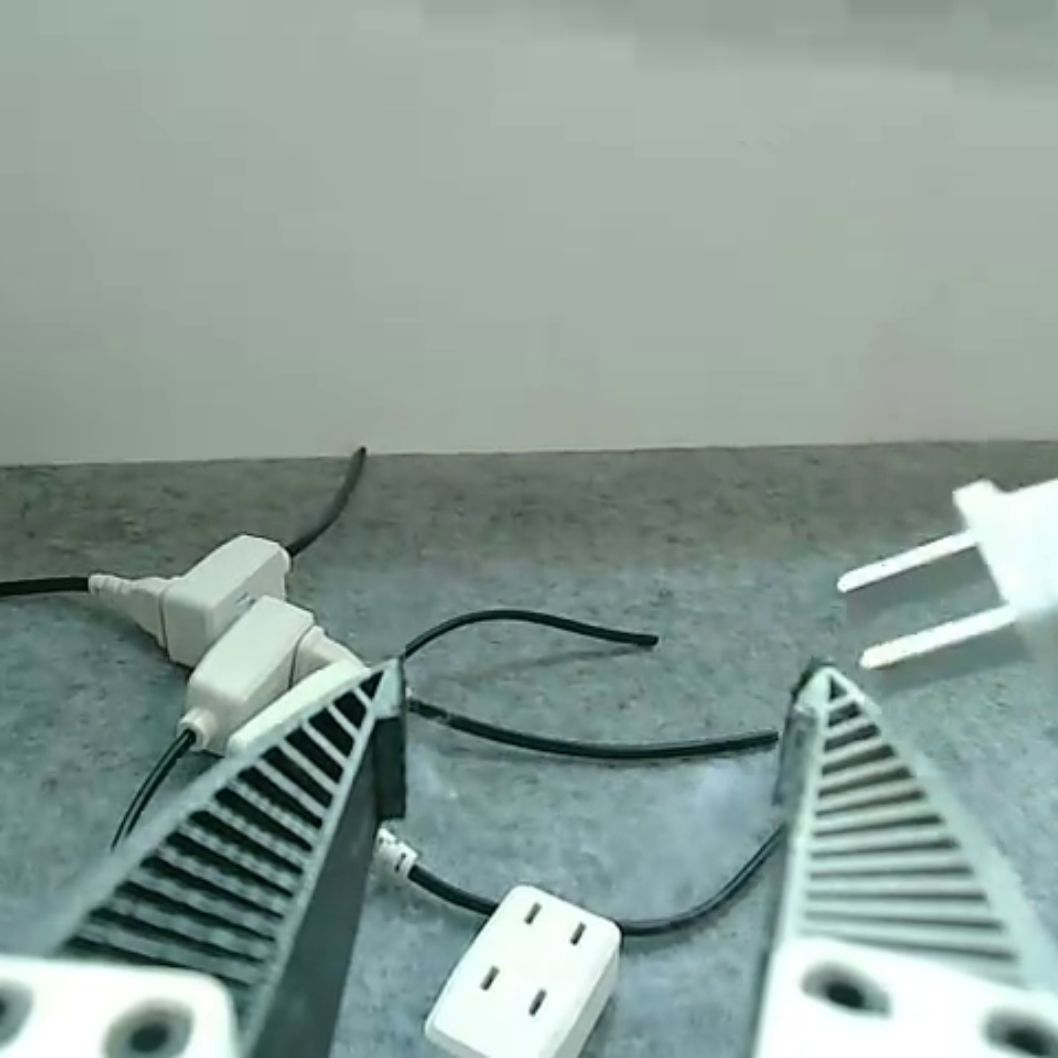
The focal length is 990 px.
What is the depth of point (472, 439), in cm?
50.8
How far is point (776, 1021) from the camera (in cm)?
6.9
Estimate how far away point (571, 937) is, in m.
0.235
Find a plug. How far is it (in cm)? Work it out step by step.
Pixel: (530, 990)
Endpoints: (464, 955), (596, 1021)
Apparent size = √((596 - 464)² + (1021 - 955)²) = 148 px
True size ≈ 3.3 cm
Distance from the camera = focal length × true size / apparent size = 990 × 3.3 / 148 = 22.1 cm
